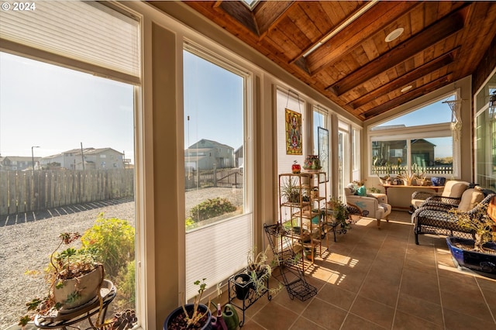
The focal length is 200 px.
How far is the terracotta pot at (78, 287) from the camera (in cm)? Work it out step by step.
Endpoints: (53, 299), (103, 278)
Physical size ≈ 27.7 cm
Size in the image = √((103 - 53)² + (299 - 278)²) = 54 px
Distance = focal length × physical size / size in the image = 200 × 27.7 / 54 = 102.6 cm
